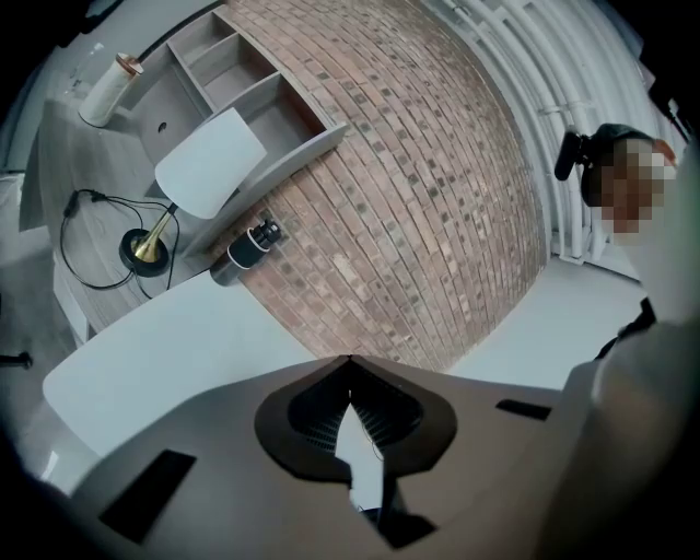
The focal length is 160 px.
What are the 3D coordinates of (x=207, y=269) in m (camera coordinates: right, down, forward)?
(-0.443, -0.021, 0.428)

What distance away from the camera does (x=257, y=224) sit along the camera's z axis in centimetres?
51.1

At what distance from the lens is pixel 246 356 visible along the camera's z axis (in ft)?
1.250

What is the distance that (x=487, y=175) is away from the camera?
59.3cm

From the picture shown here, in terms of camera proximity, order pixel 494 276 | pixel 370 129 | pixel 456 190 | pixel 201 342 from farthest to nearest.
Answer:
pixel 494 276
pixel 456 190
pixel 370 129
pixel 201 342

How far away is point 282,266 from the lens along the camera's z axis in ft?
1.860

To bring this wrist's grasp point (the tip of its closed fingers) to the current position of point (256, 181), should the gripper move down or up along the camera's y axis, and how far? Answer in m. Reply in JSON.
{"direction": "up", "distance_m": 0.292}

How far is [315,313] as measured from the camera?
2.102 feet

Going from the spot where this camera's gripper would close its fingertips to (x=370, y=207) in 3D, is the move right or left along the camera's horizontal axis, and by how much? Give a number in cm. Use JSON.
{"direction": "right", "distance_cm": 7.0}

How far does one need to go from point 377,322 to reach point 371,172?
1.963 feet

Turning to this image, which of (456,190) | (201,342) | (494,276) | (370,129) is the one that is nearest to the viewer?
(201,342)

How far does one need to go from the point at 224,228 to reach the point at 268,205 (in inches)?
6.47

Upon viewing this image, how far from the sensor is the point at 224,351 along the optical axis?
1.073 ft

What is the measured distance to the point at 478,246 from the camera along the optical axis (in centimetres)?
69.1

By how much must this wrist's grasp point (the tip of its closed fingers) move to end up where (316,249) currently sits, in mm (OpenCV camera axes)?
(-119, -147, 461)

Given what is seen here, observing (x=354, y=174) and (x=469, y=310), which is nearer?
(x=354, y=174)

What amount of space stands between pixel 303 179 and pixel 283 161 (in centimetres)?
15.1

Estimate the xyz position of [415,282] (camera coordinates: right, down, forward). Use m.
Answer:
(0.287, 0.027, 0.679)

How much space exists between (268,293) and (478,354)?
1.306m

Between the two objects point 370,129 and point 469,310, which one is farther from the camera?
point 469,310

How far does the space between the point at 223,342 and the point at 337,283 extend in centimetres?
41.4

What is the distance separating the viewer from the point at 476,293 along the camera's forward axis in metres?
0.775

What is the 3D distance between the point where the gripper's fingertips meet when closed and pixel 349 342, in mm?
650

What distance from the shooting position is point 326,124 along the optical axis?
336mm

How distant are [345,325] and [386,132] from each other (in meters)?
0.774

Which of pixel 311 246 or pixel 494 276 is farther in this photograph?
pixel 494 276

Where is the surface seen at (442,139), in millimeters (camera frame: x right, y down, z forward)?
(393, -572, 515)
